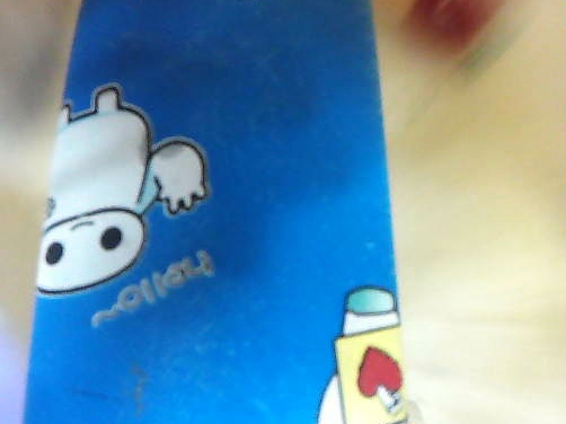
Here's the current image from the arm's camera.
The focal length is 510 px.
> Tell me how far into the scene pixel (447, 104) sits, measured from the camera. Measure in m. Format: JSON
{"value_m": 0.222}
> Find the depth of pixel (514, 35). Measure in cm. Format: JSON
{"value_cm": 22.7}
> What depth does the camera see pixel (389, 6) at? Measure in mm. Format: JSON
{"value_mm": 216}
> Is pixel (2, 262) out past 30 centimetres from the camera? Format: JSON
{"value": false}
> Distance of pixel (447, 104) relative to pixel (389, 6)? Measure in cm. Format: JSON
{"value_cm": 4.7}
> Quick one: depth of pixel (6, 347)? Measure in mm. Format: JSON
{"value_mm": 195}
